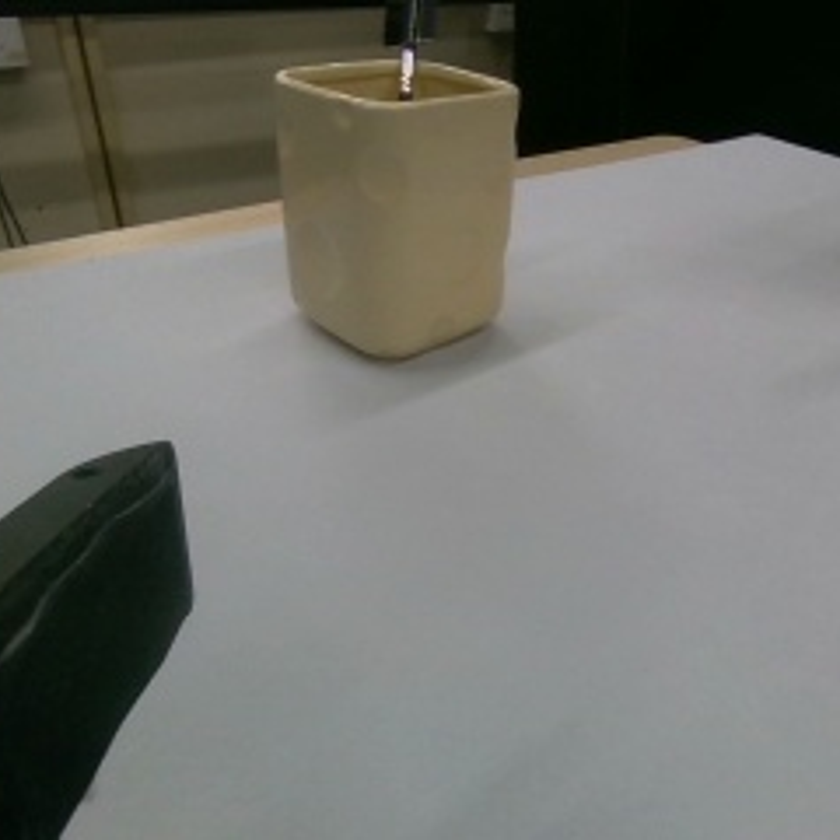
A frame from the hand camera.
the cup breadth	3.7 inches.
